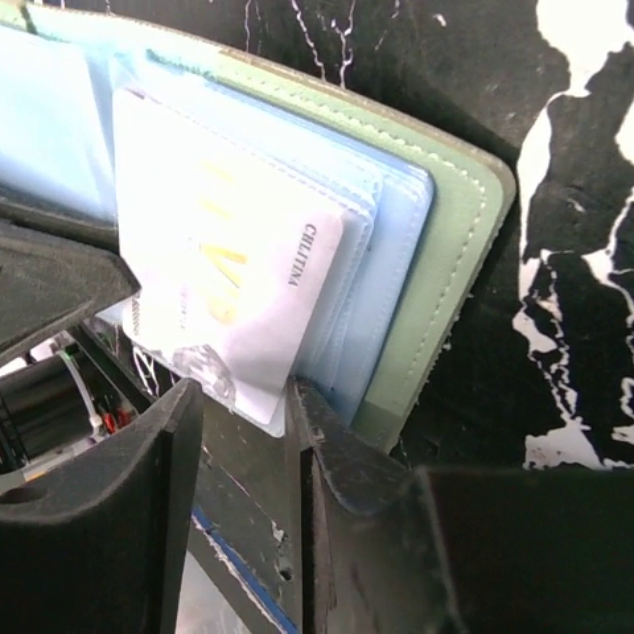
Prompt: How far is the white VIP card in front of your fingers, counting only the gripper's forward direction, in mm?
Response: 14

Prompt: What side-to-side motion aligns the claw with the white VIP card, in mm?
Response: left 1

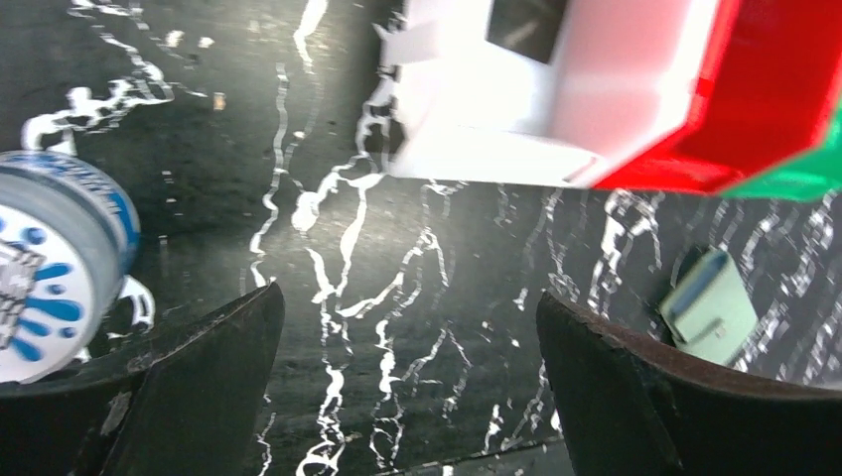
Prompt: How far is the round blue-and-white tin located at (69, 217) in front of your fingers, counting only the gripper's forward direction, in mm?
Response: 7

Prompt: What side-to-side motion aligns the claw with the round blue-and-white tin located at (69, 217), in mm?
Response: left 104

